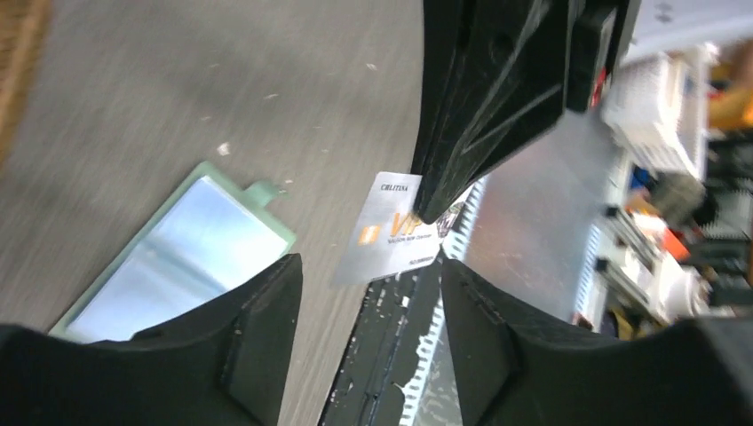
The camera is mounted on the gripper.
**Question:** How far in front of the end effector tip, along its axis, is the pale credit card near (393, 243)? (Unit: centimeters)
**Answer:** Around 2.0 centimeters to go.

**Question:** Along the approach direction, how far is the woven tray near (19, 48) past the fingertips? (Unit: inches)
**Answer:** Roughly 4.2 inches.

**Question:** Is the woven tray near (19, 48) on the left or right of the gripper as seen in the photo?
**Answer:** left

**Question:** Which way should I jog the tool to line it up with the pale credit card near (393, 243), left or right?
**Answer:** The pale credit card near (393, 243)? right.

